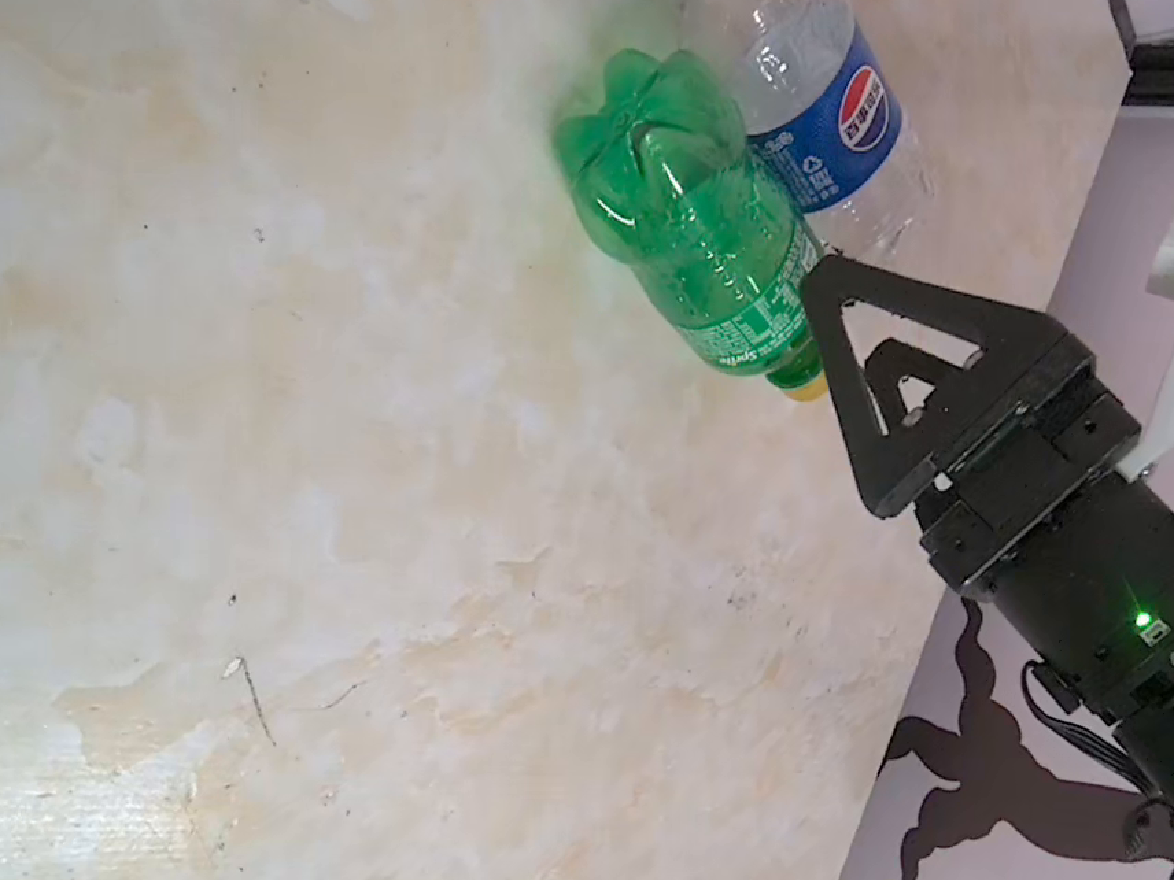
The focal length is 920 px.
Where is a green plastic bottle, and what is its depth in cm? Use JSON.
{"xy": [676, 200], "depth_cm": 29.2}
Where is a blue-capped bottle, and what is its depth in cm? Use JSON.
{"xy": [768, 18], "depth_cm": 31.8}
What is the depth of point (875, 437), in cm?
26.4
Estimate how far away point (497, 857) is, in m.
0.40
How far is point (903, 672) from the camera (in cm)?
67.1
